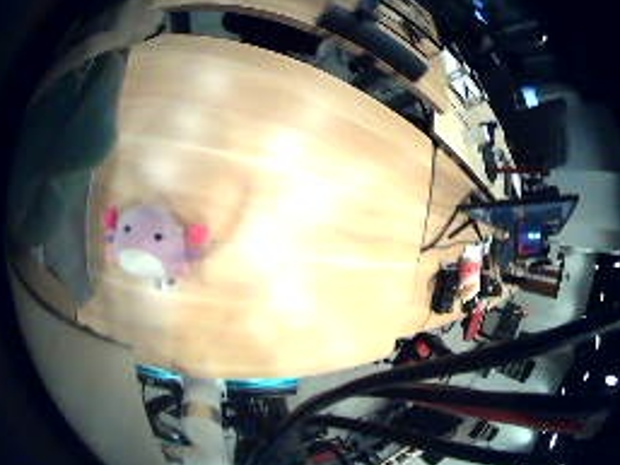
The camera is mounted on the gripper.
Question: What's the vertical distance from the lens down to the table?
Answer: ~34.7 centimetres.

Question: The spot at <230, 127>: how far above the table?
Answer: ~0.0 centimetres.

